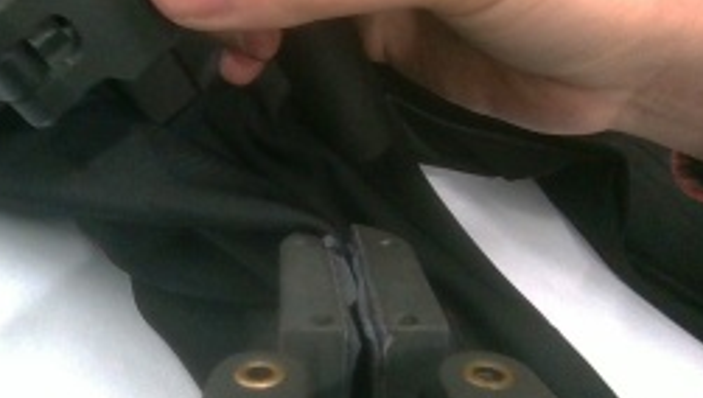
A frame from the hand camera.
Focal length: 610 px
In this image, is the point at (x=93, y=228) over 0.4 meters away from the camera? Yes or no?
No.

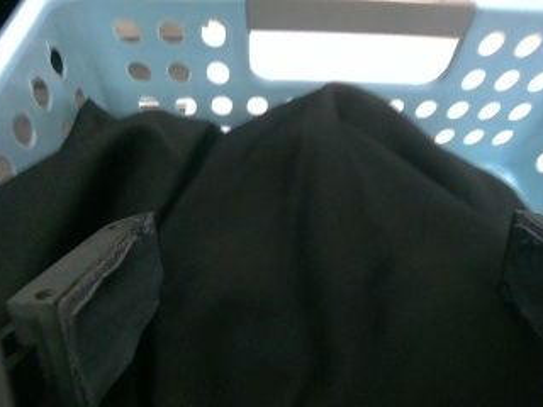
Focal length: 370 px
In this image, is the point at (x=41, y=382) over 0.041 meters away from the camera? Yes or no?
Yes.

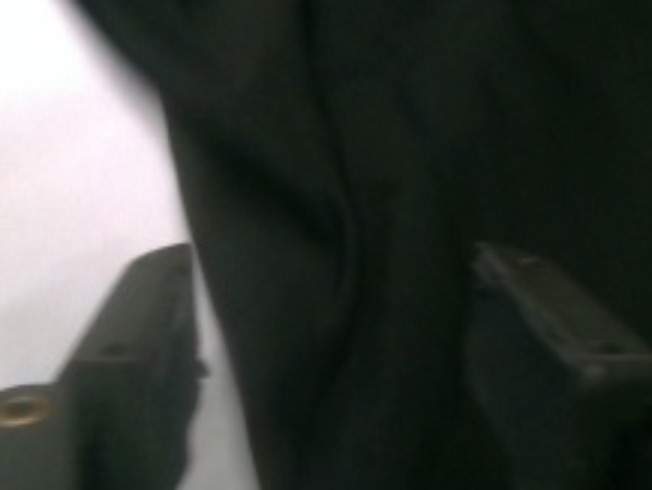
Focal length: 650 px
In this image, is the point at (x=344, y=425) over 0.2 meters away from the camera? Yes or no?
No.

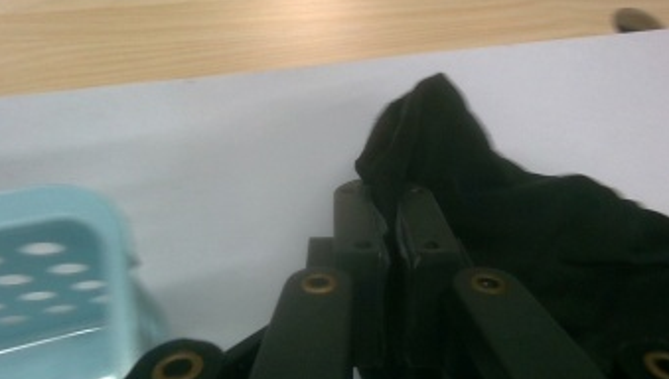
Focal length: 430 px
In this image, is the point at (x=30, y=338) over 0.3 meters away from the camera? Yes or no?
No.

